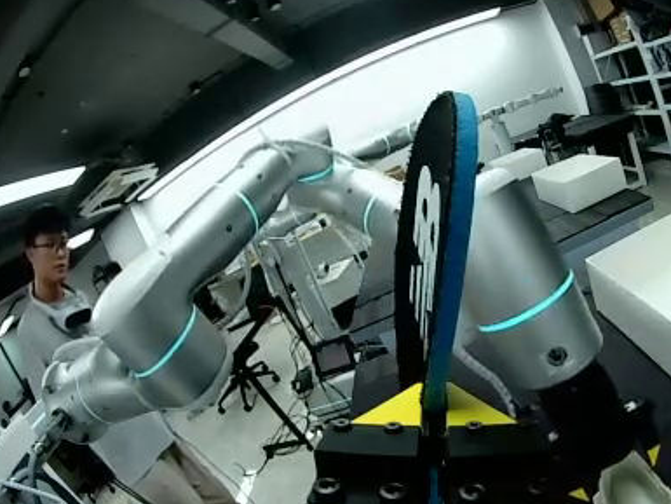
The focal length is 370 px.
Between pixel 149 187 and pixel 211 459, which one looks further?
pixel 149 187

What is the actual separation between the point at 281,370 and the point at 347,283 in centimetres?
112.2

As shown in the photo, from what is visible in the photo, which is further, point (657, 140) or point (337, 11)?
point (337, 11)

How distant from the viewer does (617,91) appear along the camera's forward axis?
3.11 metres

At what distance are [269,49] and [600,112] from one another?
4.00m

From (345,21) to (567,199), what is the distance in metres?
4.22

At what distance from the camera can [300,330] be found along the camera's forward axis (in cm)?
216.8

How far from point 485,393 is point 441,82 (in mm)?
4442

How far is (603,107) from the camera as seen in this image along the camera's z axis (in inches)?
126.16

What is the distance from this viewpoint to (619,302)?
543mm

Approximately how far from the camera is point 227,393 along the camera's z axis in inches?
121.61

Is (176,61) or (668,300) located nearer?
(668,300)

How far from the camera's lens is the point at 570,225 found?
1.17 m

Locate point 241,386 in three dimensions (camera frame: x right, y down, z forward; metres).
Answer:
(-0.901, 1.175, 3.089)

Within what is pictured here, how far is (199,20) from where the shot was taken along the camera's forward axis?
2.41 m

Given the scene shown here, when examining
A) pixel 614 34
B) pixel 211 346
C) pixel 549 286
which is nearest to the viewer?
pixel 549 286

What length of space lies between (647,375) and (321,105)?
4767 millimetres

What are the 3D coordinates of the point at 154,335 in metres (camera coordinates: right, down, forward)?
(-0.201, 0.086, 0.356)

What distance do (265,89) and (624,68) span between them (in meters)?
4.89

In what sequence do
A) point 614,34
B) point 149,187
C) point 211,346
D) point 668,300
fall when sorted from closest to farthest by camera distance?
1. point 211,346
2. point 668,300
3. point 614,34
4. point 149,187

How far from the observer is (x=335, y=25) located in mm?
4268

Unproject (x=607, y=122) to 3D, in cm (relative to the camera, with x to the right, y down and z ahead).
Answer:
(244.5, -125.0, 255.9)

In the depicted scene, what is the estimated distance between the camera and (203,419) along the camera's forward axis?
3.11m
